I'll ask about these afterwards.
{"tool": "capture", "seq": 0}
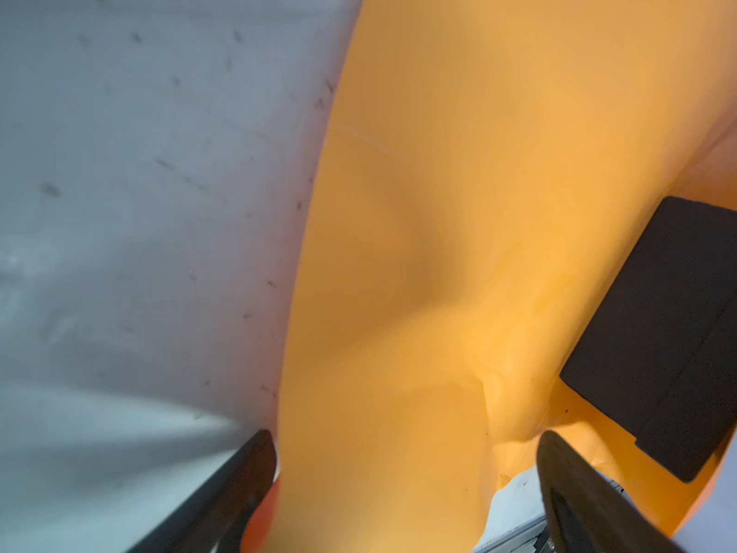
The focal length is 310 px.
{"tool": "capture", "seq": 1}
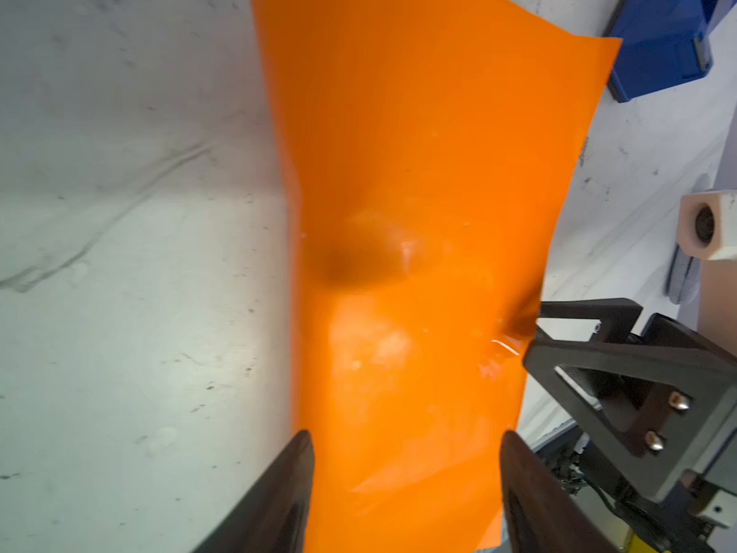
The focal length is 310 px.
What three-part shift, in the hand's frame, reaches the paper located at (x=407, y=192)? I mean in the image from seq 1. 0.1 centimeters right, then 5.8 centimeters up, then 6.7 centimeters forward
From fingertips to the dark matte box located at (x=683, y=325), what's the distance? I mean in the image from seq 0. 16.8 centimeters
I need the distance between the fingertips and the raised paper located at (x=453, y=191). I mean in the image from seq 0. 7.6 centimeters
